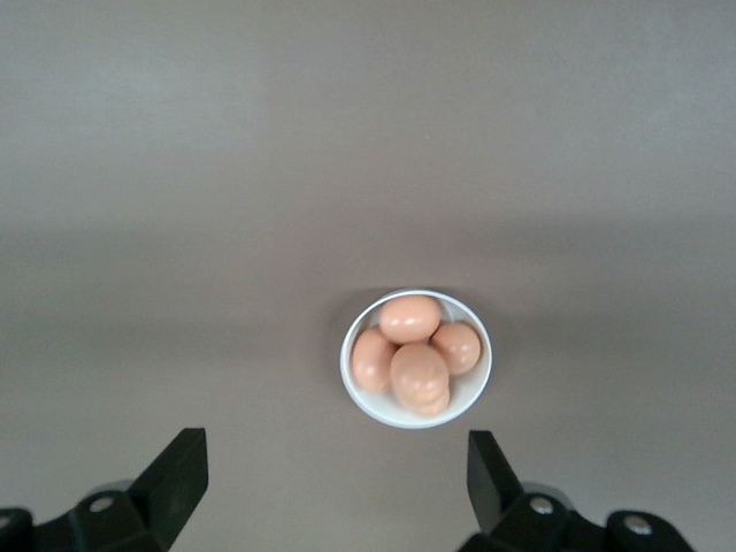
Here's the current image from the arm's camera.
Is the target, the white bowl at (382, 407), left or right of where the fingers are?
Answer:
right
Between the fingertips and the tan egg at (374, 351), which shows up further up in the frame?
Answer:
the tan egg at (374, 351)
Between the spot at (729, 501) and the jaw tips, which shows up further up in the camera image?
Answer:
the jaw tips
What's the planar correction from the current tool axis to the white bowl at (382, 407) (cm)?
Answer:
2.2 right; 7.2 down
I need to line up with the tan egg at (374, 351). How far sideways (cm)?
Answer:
1.5 right
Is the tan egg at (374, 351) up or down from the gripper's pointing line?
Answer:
down
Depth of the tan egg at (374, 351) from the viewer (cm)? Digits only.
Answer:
35.2
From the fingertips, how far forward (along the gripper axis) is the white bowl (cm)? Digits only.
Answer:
19.9
